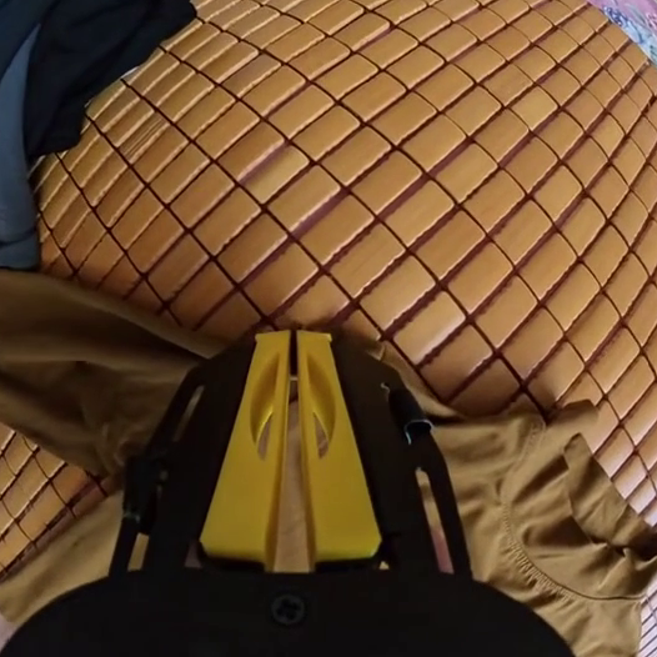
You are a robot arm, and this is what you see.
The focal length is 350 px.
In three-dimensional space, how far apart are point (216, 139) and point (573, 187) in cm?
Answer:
About 24.2 centimeters.
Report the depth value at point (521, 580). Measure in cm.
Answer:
About 17.8 centimeters.
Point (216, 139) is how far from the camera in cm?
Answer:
About 20.6 centimeters.
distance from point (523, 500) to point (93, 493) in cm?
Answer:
About 29.2 centimeters.
